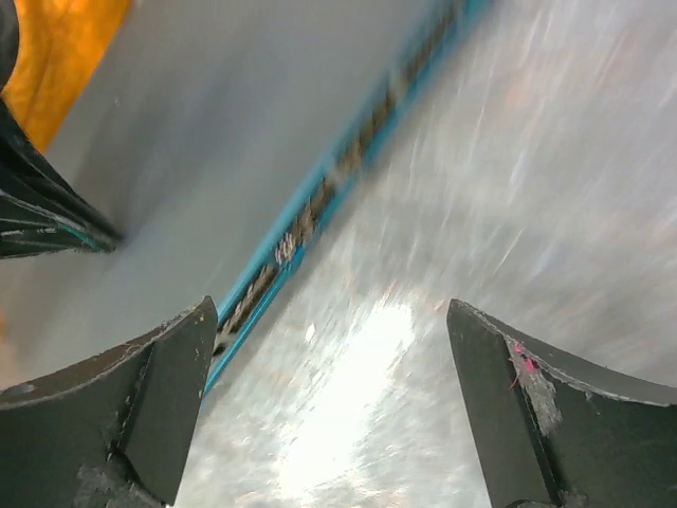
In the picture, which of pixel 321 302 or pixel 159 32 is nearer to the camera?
pixel 321 302

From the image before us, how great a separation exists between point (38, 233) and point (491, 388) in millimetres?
302

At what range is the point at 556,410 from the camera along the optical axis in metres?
0.078

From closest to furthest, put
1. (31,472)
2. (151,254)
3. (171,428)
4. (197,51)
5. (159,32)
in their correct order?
(31,472) < (171,428) < (151,254) < (197,51) < (159,32)

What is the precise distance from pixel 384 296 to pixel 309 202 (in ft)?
0.245

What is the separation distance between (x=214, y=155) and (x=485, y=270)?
0.197 m

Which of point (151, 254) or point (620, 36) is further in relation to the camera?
point (151, 254)

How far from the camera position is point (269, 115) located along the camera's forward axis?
277 millimetres

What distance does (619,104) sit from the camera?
8.70 inches

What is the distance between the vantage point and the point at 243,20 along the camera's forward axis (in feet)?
1.026

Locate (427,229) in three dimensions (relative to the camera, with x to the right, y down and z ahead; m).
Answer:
(0.056, -0.016, 0.254)

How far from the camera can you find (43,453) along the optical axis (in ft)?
0.206

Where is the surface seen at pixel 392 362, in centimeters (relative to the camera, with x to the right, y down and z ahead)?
(3.4, 6.4, 24.6)

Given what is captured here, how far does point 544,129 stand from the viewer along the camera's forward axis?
0.236m

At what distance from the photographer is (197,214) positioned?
286mm

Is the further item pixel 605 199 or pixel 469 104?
pixel 469 104

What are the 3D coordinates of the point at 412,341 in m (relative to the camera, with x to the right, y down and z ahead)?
(0.044, 0.051, 0.244)

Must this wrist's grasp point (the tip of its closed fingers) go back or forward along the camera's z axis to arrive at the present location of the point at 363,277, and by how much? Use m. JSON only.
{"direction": "forward", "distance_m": 0.118}

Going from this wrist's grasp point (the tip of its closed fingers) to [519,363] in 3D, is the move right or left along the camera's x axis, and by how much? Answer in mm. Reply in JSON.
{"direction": "right", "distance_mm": 43}

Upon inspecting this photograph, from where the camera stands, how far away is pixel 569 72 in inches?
9.31

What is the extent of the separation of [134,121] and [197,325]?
28.1cm

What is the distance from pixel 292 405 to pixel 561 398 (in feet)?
0.711

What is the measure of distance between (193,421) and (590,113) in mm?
247

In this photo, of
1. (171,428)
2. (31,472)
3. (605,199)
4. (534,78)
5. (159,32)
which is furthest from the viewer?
(159,32)

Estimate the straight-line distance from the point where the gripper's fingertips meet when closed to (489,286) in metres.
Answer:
0.120

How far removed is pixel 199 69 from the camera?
1.056 feet

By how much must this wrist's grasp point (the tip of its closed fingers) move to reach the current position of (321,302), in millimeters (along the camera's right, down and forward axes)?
(-8, 11, 127)
